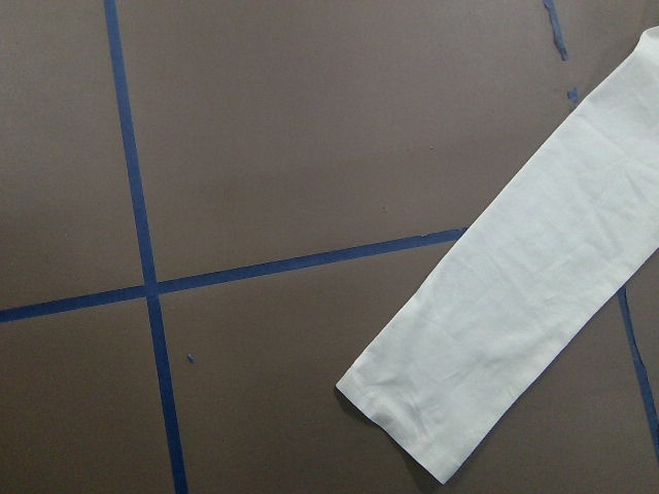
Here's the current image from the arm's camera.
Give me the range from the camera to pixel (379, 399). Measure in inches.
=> It's 15.6 in away.
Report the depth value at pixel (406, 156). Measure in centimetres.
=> About 42.5 cm from the camera.
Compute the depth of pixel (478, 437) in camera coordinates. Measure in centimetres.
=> Roughly 39.7 cm from the viewpoint.
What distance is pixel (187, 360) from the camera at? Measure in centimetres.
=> The depth is 38.9 cm.
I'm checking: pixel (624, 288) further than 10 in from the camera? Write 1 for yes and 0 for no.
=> 1
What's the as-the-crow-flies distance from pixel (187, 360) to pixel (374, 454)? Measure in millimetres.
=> 170 mm
